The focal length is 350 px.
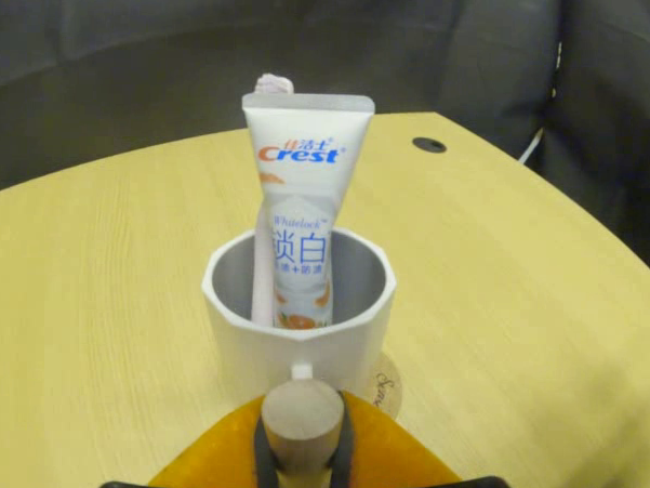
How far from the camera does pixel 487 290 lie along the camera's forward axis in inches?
11.46

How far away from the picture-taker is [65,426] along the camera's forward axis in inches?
6.17

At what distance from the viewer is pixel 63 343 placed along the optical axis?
21.0cm

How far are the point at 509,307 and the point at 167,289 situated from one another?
0.981ft

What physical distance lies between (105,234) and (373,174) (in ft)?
1.085

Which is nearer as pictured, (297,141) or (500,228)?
(297,141)

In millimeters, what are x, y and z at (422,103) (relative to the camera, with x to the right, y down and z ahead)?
(210, -341, 664)

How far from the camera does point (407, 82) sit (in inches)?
24.17

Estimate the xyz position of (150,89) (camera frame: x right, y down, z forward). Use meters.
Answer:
(-0.269, -0.284, 0.448)

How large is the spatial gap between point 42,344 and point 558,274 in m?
0.507

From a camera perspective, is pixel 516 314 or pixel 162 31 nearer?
pixel 516 314

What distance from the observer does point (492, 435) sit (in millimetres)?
182

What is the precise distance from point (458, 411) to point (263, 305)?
0.526ft

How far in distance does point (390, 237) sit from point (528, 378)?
0.646ft

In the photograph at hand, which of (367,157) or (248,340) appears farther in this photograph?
(367,157)

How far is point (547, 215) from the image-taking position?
40.7 cm

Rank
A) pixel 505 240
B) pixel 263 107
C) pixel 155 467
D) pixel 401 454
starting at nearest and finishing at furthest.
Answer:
pixel 401 454 → pixel 263 107 → pixel 155 467 → pixel 505 240

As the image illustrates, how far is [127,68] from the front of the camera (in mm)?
406

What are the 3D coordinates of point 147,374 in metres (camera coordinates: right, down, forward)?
(-0.121, 0.101, 0.200)

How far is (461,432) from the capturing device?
0.185m

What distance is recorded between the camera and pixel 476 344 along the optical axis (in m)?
0.244

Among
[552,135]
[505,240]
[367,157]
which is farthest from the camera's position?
[552,135]

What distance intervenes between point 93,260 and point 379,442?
0.313 meters
